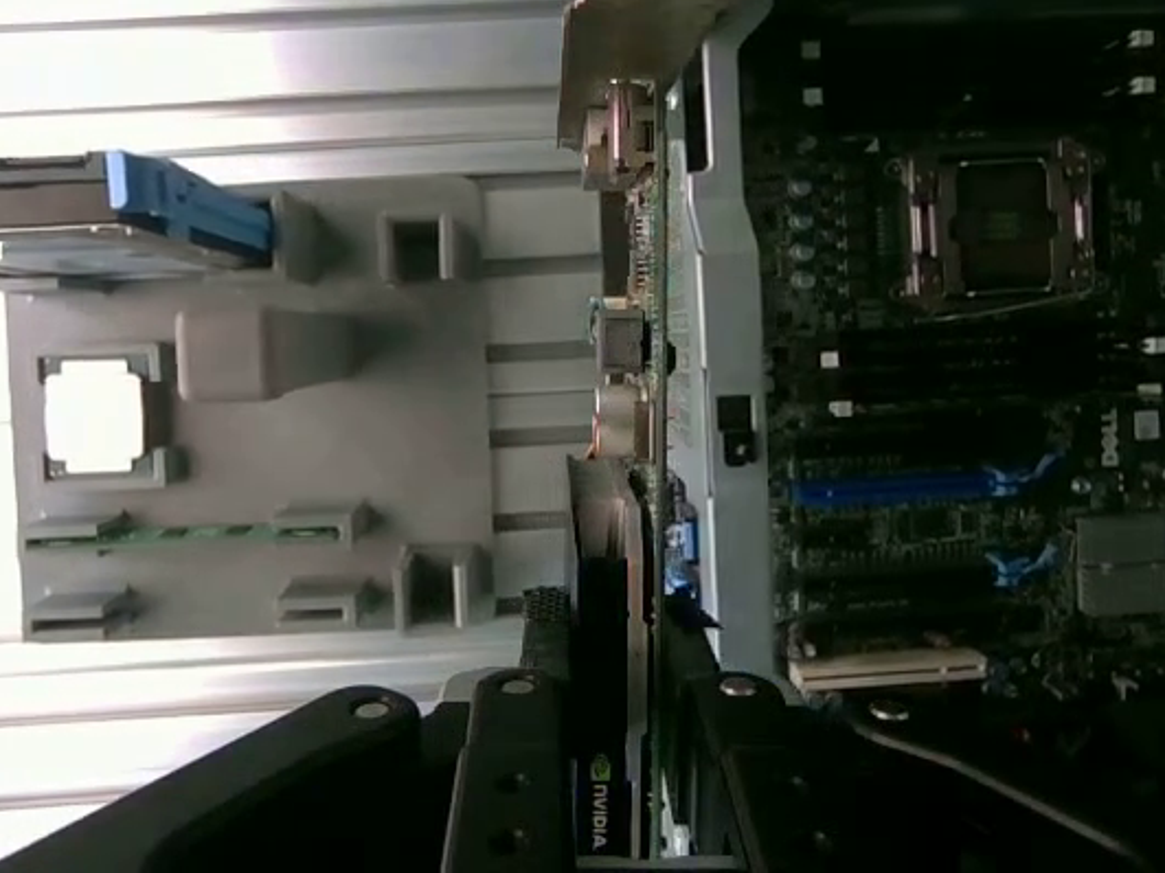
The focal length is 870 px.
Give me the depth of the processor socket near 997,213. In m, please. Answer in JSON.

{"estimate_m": 0.390}

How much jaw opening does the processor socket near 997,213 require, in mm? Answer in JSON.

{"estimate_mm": 86}

